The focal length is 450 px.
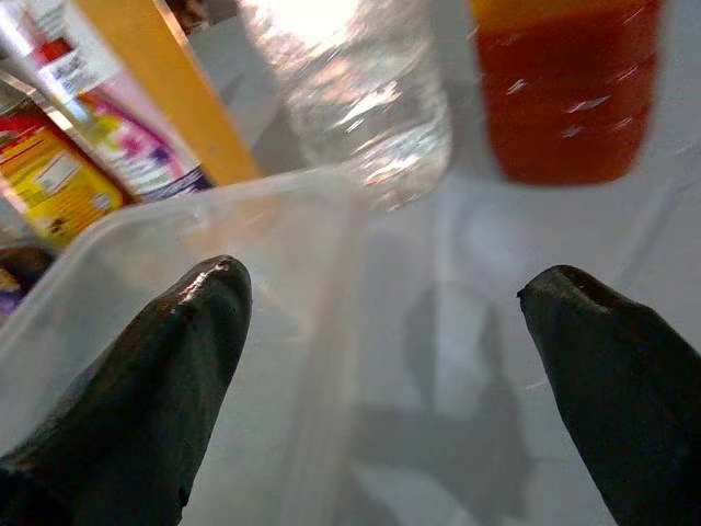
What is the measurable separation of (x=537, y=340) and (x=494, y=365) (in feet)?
0.086

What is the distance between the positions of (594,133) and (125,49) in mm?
159

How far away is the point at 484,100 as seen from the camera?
0.164m

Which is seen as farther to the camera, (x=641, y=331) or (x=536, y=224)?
(x=536, y=224)

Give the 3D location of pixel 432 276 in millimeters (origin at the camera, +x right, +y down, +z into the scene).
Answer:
(30, 6, 158)

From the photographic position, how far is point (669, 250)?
0.423ft

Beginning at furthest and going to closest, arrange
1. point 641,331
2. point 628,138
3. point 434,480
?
point 628,138 → point 434,480 → point 641,331

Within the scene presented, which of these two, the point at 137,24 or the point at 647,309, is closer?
the point at 647,309

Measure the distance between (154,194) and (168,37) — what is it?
58 mm

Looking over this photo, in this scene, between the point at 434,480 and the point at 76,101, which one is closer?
the point at 434,480

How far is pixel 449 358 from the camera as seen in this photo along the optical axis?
0.134m

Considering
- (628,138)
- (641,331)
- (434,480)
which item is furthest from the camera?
(628,138)

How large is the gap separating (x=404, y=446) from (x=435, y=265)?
65mm

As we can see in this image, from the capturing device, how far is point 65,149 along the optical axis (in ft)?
0.733

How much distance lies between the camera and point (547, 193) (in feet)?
0.543

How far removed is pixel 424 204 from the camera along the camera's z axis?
0.614 feet

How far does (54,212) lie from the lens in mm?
230

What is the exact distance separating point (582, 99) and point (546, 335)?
8.9 centimetres

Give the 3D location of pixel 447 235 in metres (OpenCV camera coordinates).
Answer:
(0.038, -0.009, 0.170)

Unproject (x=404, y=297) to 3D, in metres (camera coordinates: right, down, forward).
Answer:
(0.020, 0.013, 0.155)

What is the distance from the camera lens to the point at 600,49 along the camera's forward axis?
0.130 meters

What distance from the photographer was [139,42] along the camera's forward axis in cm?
14.8

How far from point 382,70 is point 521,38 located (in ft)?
0.155
